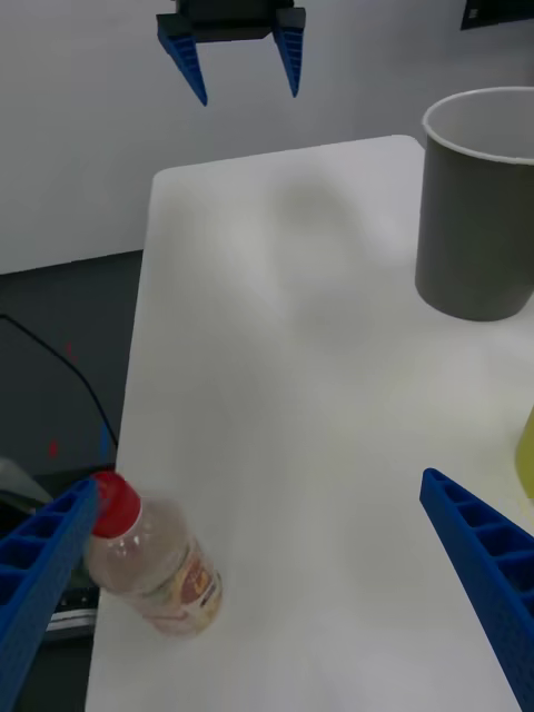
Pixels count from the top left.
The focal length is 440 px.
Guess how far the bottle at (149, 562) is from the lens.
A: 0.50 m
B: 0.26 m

B

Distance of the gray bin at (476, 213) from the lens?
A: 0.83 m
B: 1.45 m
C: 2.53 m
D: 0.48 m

D

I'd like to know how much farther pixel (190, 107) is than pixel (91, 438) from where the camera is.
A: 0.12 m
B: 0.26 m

B

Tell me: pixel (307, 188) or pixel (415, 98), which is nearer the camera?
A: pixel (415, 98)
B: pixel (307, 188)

B

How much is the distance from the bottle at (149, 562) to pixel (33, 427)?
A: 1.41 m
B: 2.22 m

A

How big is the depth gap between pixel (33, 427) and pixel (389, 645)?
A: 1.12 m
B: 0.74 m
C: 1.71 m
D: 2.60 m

A

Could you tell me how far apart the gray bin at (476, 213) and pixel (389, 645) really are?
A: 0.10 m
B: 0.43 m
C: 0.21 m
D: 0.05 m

B

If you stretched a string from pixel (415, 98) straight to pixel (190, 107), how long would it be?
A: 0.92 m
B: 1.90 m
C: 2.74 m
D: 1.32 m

A

